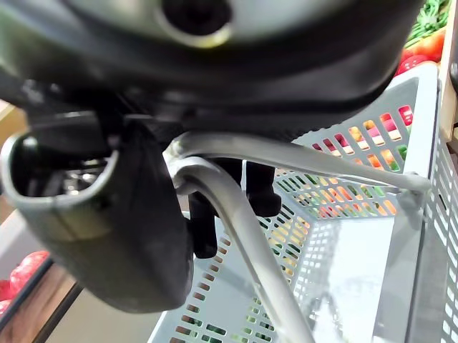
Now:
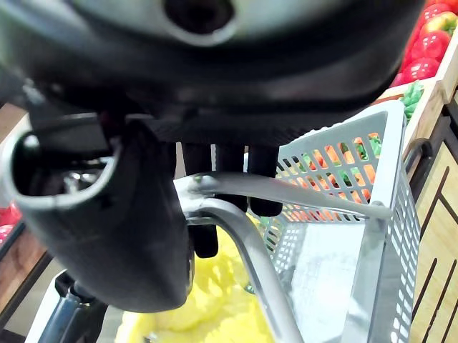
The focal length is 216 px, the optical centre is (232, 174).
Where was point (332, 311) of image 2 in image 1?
out of view
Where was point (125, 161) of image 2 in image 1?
on the gripper
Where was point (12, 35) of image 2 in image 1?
on the gripper
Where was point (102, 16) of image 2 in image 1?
on the gripper
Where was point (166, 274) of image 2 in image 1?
on the gripper
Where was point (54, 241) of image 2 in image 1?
on the gripper
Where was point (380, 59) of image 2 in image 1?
on the gripper
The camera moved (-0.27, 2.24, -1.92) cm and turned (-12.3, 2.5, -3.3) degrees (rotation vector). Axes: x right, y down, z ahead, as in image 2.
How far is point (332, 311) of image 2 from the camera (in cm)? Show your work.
Same point in image 1: out of view, so can't triangulate
Depth by eye: about 30.0 cm
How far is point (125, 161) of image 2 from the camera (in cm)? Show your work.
Same point in image 1: it moves with the camera, so can't triangulate
Depth by eye: about 4.9 cm
